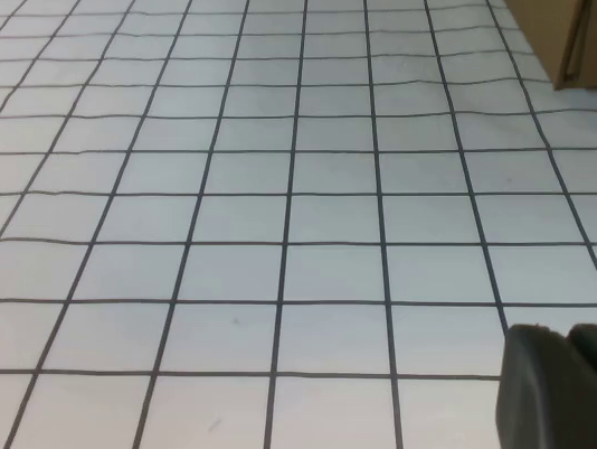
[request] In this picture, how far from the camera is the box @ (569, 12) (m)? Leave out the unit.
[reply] 0.406
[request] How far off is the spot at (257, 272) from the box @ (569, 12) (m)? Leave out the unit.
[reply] 0.249
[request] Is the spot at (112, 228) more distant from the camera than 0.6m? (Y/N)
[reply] N
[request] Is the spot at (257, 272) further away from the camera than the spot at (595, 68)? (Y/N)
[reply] N
